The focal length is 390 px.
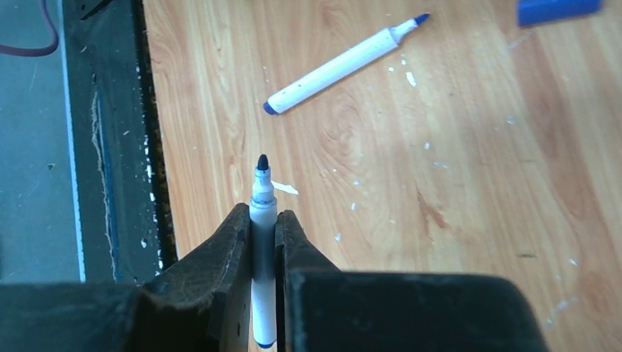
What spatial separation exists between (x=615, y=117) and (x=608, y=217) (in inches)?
1.67

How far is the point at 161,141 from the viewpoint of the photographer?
1.097ft

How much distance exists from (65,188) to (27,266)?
0.130 meters

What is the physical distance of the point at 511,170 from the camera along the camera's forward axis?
191 millimetres

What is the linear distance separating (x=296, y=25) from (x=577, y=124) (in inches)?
6.64

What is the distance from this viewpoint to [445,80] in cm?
20.7

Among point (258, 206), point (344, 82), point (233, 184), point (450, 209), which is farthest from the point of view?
point (233, 184)

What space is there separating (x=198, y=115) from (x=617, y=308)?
27.3 centimetres

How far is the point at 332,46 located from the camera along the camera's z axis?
0.793ft

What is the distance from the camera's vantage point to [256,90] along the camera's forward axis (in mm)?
271

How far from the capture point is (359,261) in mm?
229

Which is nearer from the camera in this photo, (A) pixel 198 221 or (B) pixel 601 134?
(B) pixel 601 134

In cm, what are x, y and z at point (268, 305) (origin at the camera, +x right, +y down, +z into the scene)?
(-1.6, 4.7, 13.9)

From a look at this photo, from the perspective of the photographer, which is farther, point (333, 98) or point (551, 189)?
point (333, 98)

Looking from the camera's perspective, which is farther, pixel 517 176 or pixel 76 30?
pixel 76 30

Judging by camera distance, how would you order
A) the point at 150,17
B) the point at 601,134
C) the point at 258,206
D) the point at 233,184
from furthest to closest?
the point at 150,17 > the point at 233,184 > the point at 601,134 > the point at 258,206

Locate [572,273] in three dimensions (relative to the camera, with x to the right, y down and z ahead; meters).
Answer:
(0.115, 0.043, 0.179)

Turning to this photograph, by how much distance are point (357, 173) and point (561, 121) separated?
10.2cm

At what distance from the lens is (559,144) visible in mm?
182

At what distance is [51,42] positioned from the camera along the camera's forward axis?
415 mm

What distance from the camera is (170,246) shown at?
1.041ft

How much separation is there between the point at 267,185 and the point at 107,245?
0.301 m

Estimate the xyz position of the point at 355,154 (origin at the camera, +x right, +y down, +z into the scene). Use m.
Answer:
(0.026, -0.013, 0.232)
